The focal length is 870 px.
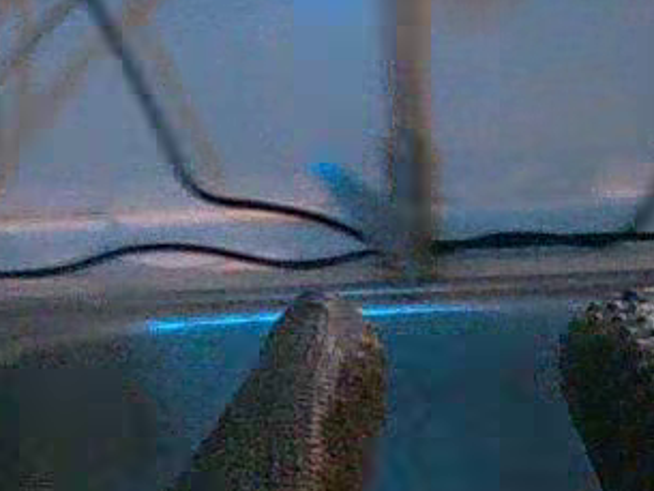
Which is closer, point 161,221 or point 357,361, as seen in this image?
point 357,361

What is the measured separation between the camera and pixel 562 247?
54.3 cm

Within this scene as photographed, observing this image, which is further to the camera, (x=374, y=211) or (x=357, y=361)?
(x=374, y=211)

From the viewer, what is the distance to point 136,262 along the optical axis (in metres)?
0.582

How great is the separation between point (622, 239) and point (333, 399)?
49.7cm

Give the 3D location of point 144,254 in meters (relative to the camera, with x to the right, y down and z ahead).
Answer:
(-0.118, 0.006, 0.583)

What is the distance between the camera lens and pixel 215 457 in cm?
7.3

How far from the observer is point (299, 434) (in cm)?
7.4

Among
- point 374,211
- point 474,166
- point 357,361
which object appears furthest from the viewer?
point 474,166

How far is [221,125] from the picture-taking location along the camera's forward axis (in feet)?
1.844

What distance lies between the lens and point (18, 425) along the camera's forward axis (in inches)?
18.55

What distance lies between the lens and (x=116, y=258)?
58.7 centimetres

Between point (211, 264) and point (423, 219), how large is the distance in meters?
0.144

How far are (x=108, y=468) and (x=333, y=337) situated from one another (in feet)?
1.446

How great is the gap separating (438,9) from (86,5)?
0.706 feet

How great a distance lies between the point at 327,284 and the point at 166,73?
16.7 centimetres

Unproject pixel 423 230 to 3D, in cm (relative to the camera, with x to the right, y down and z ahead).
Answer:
(5.8, -0.9, 51.7)

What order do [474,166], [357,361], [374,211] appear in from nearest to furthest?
1. [357,361]
2. [374,211]
3. [474,166]

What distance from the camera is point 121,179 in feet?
1.908

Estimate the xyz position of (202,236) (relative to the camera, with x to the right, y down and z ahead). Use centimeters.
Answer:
(-8.0, -0.5, 57.6)

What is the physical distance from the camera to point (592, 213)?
54.6 centimetres
